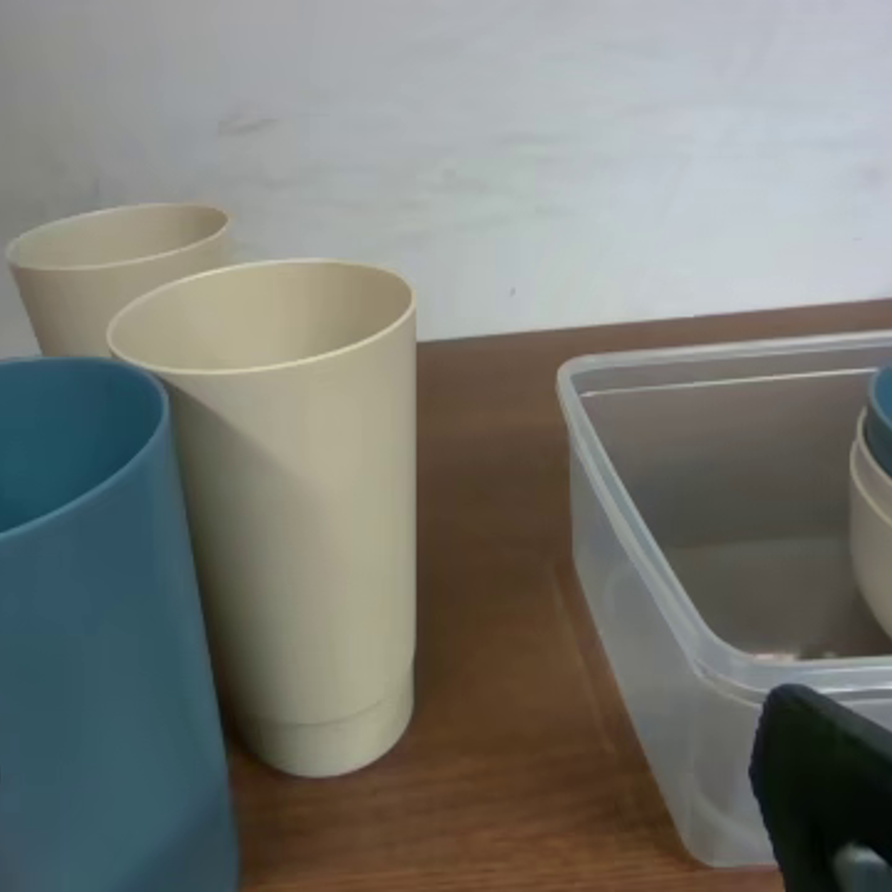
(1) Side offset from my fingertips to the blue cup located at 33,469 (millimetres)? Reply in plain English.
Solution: 104 millimetres to the left, more or less.
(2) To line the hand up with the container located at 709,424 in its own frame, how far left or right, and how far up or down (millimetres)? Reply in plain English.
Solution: It's 147 millimetres to the right and 77 millimetres down.
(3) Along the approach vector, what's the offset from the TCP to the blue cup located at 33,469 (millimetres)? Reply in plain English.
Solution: Approximately 144 millimetres.
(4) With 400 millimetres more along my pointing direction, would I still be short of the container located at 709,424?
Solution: no
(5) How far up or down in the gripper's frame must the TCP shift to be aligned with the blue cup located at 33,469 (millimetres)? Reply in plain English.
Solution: The TCP, moving up or down in the gripper's own frame to center on the blue cup located at 33,469, needs to go 40 millimetres down.
